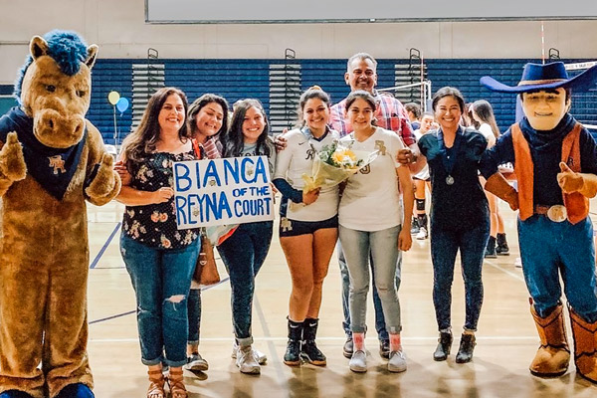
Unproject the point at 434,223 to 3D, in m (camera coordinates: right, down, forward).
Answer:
(0.76, 0.14, 3.52)

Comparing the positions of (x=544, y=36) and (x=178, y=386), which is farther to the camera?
(x=544, y=36)

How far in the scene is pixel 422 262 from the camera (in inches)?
253

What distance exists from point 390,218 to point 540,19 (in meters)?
6.48

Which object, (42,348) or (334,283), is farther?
(334,283)

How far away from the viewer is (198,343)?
140 inches

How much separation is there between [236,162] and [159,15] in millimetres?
6987

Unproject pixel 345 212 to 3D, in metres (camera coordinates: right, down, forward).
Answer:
(0.25, 0.07, 3.36)

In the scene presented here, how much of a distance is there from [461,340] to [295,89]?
12180mm

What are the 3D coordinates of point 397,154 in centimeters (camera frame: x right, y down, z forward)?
(53, -24, 335)

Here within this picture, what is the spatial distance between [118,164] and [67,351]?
875 millimetres

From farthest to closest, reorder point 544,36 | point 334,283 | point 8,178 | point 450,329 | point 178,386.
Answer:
point 544,36 > point 334,283 > point 450,329 > point 178,386 > point 8,178

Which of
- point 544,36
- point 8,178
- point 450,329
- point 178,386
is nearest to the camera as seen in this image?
point 8,178

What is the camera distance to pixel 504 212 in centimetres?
1032

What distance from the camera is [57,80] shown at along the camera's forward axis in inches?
102

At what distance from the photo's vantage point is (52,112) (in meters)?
2.48

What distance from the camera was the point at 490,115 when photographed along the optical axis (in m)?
6.24

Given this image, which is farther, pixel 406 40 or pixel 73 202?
pixel 406 40

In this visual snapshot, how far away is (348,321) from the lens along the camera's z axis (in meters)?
3.77

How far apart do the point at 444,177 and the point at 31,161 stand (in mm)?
2091

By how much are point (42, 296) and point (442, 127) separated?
2213 mm

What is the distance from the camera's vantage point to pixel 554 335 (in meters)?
3.38

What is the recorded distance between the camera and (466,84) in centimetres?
1515
